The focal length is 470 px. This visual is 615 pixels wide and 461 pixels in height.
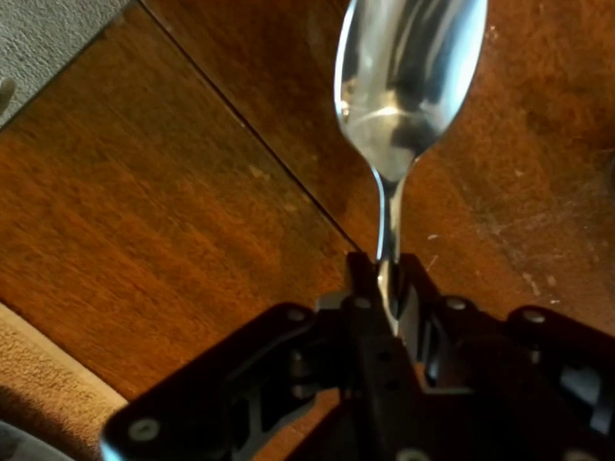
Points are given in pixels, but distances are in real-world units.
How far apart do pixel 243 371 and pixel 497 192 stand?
0.15 m

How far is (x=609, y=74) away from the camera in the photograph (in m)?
0.18

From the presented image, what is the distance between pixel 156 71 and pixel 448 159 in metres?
0.12

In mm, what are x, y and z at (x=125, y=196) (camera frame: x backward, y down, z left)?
(-186, -13, 73)

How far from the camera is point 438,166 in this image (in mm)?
193

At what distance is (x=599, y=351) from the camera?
10.7 cm

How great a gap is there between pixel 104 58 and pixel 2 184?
0.07 m

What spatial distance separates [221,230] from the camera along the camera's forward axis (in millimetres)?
201

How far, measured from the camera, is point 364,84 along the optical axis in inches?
5.56

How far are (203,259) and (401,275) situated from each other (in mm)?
93

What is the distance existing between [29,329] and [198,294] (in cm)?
8.1

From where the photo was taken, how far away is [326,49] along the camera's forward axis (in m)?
0.16

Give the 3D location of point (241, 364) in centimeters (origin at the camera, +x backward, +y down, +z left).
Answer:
(-9.9, 2.8, 1.4)

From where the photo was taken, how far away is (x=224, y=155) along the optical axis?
180mm

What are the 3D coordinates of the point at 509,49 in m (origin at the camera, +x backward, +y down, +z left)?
(-0.168, -0.064, -0.071)

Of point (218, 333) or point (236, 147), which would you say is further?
point (218, 333)

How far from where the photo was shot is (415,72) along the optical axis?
13.8 centimetres

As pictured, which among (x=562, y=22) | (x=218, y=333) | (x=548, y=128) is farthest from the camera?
(x=218, y=333)

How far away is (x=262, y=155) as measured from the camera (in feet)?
0.60

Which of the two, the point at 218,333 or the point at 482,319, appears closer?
the point at 482,319

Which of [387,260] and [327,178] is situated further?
[327,178]

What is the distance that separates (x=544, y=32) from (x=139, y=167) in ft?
0.51

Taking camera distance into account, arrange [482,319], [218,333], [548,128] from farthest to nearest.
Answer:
[218,333] > [548,128] > [482,319]
